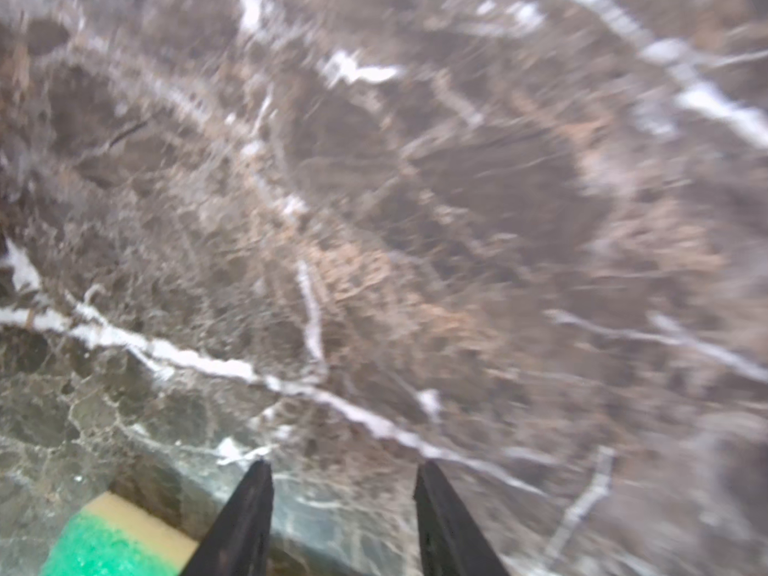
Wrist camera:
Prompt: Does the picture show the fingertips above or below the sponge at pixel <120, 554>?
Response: Above

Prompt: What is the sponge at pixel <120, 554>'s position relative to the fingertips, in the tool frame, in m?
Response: Left 0.065 m, down 0.029 m, back 0.002 m

